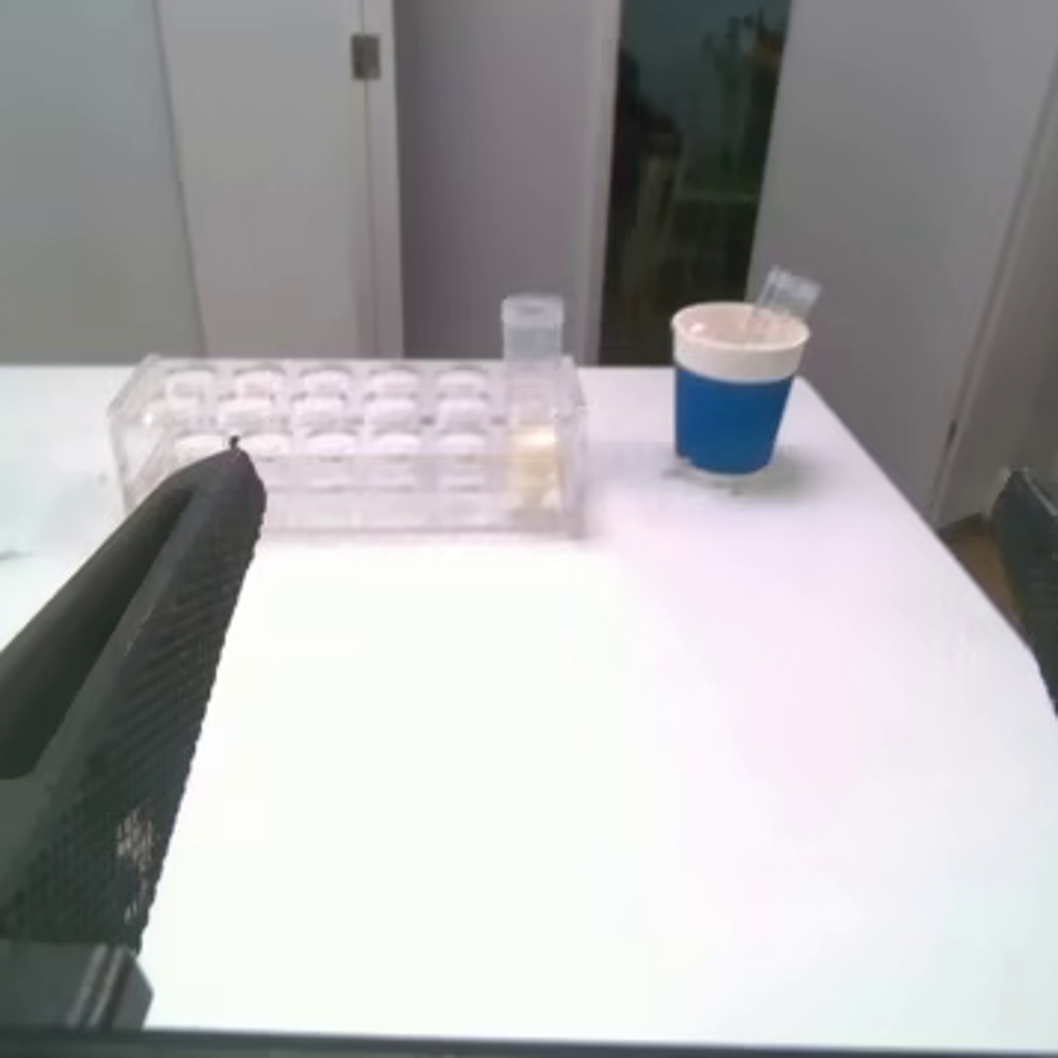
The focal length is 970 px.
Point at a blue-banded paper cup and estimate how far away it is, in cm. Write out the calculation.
Pixel: (736, 342)
Endpoints: (740, 303), (740, 472)
Size in pixels = 472 − 303 = 169 px
Actual size ≈ 10.2 cm
Depth = focal length × actual size ÷ size in pixels = 970 × 10.2 ÷ 169 = 58.5 cm
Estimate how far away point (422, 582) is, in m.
0.476
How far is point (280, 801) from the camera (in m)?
0.355
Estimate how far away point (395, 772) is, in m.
0.370
